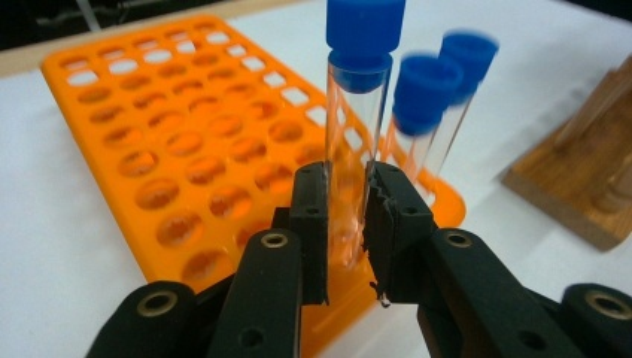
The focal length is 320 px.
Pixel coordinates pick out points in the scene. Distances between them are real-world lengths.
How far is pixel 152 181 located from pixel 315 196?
92mm

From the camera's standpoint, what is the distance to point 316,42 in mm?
336

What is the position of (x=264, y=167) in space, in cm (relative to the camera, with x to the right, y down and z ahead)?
(-2.4, -0.6, 15.2)

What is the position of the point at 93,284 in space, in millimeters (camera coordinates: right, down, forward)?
(-111, 52, 159)

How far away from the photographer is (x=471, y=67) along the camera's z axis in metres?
0.09

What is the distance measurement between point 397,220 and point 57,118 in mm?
272

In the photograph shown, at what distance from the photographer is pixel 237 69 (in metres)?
0.20

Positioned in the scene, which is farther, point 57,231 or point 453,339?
point 57,231

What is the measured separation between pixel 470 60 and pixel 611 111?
0.813 feet

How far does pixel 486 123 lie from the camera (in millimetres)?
260

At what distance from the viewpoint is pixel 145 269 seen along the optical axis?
0.12 metres

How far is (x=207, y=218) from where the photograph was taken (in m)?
0.13

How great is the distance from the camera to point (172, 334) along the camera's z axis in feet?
0.17

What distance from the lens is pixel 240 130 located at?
16.8cm

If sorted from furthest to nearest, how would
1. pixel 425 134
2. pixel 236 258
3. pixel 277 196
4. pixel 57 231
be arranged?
pixel 57 231
pixel 277 196
pixel 236 258
pixel 425 134

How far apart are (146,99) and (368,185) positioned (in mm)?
157

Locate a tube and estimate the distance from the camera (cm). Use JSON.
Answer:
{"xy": [355, 134], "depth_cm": 7.2}

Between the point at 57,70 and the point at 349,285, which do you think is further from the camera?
the point at 57,70
